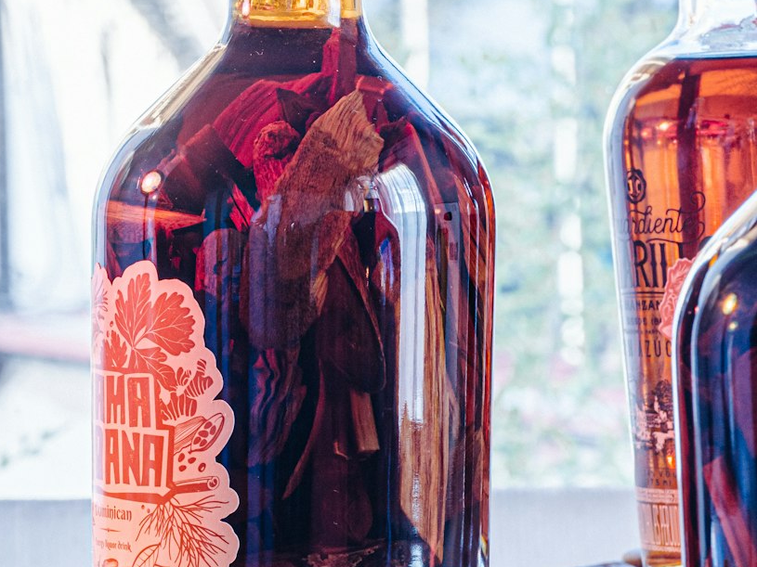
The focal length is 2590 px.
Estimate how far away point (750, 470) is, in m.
0.549
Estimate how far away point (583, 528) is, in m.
0.952
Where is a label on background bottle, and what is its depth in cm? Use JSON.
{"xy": [653, 346], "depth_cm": 76.3}
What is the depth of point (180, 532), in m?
0.639
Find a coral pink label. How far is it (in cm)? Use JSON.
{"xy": [157, 441], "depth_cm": 64.5}
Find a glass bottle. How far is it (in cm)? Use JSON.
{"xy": [293, 275], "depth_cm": 63.5}
